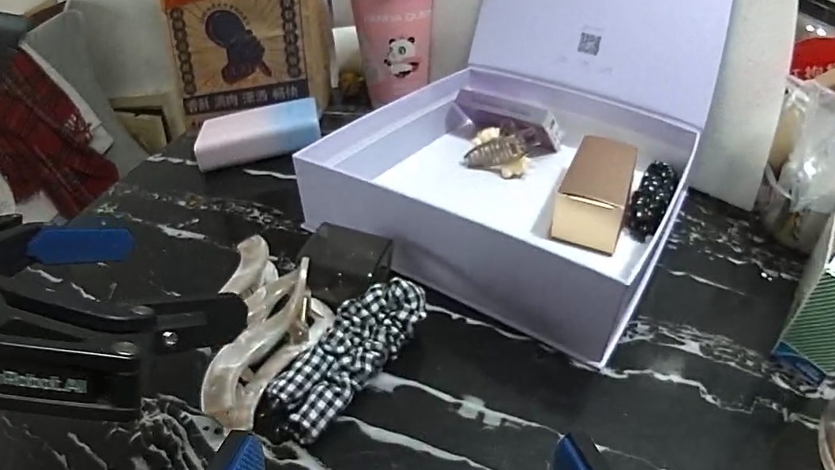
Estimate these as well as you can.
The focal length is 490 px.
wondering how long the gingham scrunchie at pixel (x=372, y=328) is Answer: 93 millimetres
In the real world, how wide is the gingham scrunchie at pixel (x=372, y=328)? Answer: 30 millimetres
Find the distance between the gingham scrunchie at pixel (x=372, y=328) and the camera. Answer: 240 millimetres
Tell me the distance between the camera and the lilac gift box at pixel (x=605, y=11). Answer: 331 millimetres
